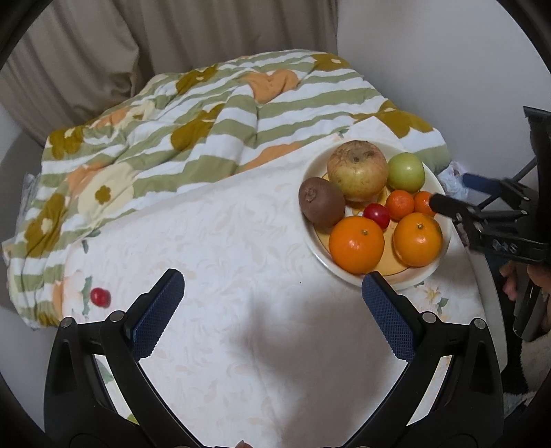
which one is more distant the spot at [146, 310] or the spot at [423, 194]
spot at [423, 194]
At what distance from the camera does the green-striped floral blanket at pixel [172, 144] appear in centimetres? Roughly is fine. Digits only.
59
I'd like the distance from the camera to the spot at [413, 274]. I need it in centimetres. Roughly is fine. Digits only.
18
